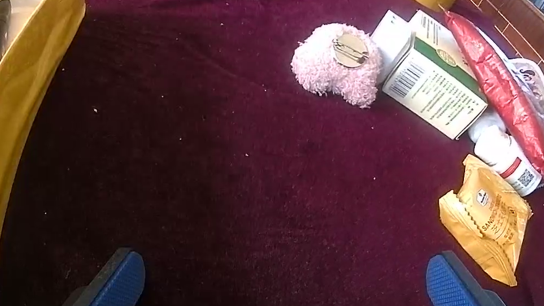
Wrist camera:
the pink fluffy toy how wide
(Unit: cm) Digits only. 5.4
